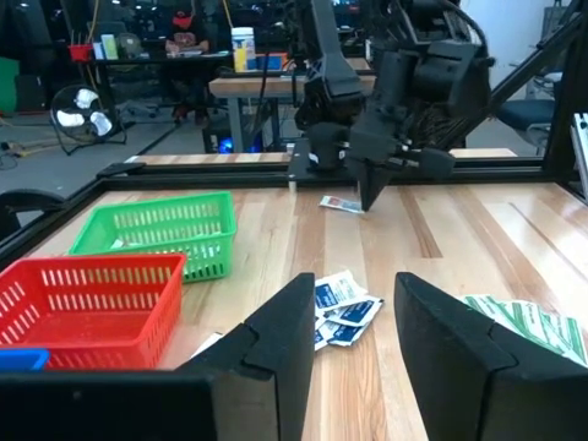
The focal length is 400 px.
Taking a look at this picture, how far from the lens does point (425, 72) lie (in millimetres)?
406

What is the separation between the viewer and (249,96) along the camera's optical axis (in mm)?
1816

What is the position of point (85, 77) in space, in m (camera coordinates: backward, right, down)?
(-3.919, -1.984, -1.361)

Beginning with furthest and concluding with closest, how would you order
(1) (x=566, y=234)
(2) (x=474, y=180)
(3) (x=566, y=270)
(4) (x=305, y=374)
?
(2) (x=474, y=180) → (1) (x=566, y=234) → (3) (x=566, y=270) → (4) (x=305, y=374)

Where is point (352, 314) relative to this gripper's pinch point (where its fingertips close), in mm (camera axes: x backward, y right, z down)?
(-241, 34, 63)

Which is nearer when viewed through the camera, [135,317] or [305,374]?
[305,374]

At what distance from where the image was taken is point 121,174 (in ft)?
2.278

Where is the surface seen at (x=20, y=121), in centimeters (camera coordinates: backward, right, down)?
(-478.0, -314.9, -113.6)

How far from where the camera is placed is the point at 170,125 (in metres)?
4.120

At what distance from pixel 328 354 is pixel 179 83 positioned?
393.2cm

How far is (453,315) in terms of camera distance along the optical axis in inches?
2.98

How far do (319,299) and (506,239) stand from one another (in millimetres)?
252

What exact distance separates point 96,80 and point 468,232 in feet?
13.806

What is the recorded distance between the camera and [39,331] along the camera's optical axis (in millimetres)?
363

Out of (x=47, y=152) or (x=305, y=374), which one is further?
(x=47, y=152)

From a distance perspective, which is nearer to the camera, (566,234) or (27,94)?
(566,234)

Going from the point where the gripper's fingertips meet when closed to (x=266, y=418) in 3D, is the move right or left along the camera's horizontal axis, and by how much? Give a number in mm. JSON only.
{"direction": "left", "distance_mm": 21}

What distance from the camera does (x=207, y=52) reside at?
11.937 feet

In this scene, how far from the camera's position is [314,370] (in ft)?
0.994

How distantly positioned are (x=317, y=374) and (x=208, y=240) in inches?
6.87

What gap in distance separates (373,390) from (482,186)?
0.435m

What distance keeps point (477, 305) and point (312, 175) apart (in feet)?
1.144

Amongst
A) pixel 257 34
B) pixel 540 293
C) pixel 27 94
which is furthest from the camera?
pixel 27 94

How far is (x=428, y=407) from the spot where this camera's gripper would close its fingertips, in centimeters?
3.5

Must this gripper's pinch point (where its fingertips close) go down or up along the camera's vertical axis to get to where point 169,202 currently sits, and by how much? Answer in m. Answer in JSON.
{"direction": "up", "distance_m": 0.041}

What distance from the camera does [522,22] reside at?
3.393 m

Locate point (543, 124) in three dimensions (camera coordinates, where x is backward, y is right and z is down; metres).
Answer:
(-2.240, 1.476, -0.569)
